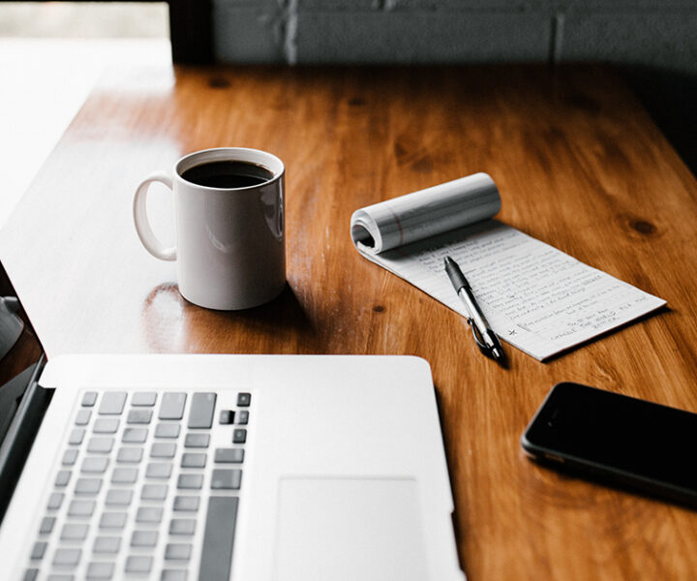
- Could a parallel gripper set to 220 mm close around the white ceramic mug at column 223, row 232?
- Yes
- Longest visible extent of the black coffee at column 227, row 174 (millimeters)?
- Approximately 60 mm
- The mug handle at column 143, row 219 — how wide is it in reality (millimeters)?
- Approximately 34 mm
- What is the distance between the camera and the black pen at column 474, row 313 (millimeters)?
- Approximately 775 mm
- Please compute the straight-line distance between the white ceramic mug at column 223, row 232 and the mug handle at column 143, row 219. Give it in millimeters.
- Approximately 81 mm
